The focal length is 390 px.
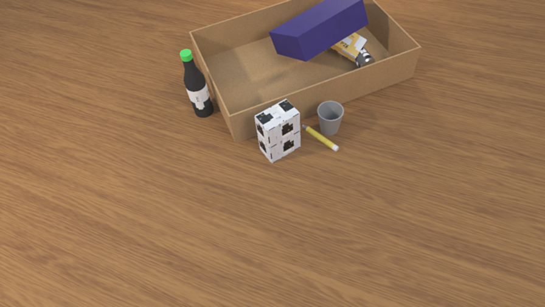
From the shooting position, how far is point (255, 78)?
4.202ft

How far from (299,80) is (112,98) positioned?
2.028ft

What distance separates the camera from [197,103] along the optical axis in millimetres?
1150

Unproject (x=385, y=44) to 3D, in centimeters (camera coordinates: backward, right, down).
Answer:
(-130.3, 38.0, -36.4)

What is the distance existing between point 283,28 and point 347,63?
0.244 m

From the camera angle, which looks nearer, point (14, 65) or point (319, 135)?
point (319, 135)

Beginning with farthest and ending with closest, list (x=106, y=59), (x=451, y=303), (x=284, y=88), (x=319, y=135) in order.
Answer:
(x=106, y=59), (x=284, y=88), (x=319, y=135), (x=451, y=303)

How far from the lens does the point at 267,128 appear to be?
971mm

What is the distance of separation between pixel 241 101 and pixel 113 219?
19.97 inches

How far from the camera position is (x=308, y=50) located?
1126 mm

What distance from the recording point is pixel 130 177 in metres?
1.095

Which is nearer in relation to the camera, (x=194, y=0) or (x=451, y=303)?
(x=451, y=303)

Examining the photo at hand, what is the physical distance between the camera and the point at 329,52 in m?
1.324

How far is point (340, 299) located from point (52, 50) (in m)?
1.337

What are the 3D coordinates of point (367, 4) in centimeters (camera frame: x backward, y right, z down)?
(-132.3, 32.2, -50.6)

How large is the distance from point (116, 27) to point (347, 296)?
1.279m

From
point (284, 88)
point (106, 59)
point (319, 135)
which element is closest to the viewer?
point (319, 135)

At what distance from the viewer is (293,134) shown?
3.437 feet

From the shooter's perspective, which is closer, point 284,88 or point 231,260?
point 231,260

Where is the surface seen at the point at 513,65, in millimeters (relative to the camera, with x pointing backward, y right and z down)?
(-1231, 761, -278)

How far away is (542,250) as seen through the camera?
0.894m

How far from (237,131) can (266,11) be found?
0.474 m

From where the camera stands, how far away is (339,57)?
130.7cm
